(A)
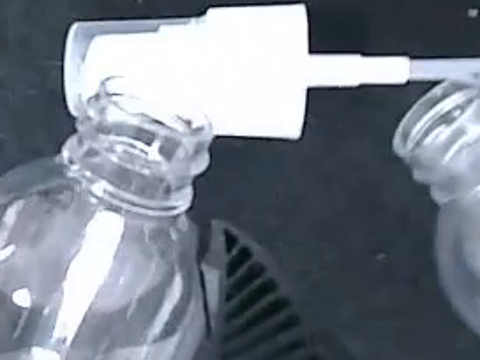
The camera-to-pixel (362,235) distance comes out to 16 cm.
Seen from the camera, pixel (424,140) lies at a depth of 14 cm.
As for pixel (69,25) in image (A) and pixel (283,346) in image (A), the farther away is pixel (69,25) in image (A).
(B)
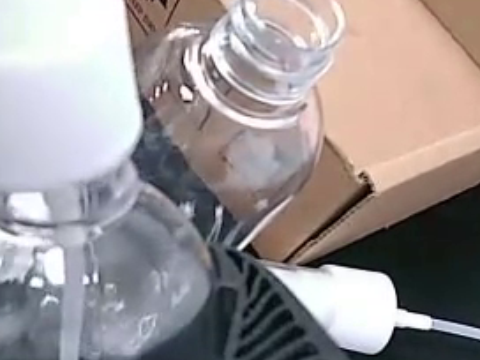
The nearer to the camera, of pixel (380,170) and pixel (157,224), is pixel (157,224).
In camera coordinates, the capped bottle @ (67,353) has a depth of 10 cm.
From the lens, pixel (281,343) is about 11 cm away.
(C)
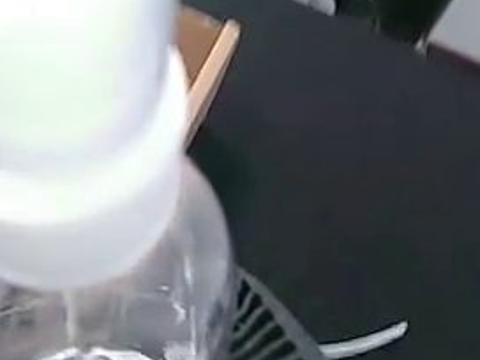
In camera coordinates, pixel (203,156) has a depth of 35 cm.
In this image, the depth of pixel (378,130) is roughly 40 cm.
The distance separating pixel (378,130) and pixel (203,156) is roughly 10 cm.
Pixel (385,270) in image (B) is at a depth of 26 cm.
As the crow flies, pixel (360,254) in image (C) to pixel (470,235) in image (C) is 6 cm.
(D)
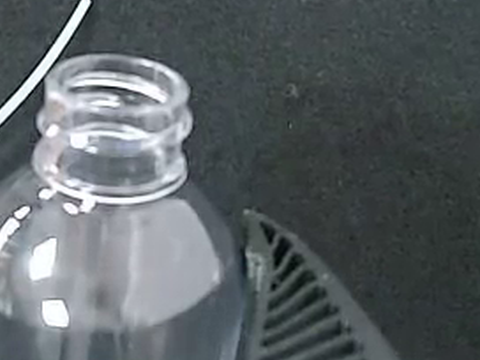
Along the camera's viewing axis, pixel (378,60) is 25 cm out.
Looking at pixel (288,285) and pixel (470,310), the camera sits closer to pixel (288,285).
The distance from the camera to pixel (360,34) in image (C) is 45 cm.
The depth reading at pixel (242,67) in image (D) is 24 cm.
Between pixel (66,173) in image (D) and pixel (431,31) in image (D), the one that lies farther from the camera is pixel (431,31) in image (D).
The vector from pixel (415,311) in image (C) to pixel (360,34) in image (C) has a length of 18 cm.
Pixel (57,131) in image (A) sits 16 cm from the camera.
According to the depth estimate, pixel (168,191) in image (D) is 11 cm from the camera.
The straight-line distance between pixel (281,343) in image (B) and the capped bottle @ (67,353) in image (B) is 3 cm.
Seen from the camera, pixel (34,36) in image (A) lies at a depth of 15 cm.
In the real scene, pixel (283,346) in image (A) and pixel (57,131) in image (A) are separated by 7 cm, point to point.
